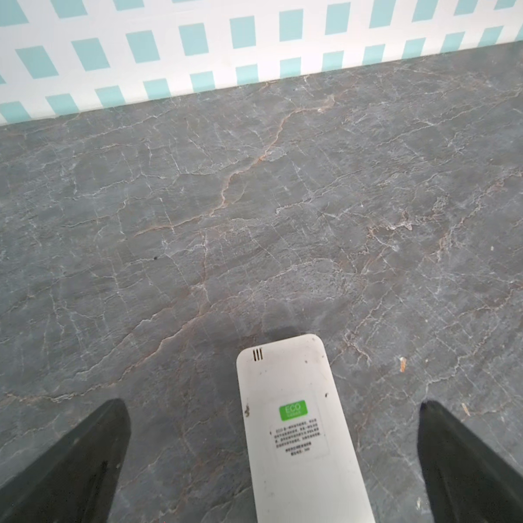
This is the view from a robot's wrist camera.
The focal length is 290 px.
how far up or down should you move the gripper, in its own frame, to line up on the white remote at (297, 430)?
Moving 62 millimeters down aligns it.

Is the white remote at (297, 430) left or right of the gripper, and by how much?
Probably 16 millimeters right.

How deep is the white remote at (297, 430) relative to the fingertips, in the gripper's pointing direction?
Something like 38 millimeters.

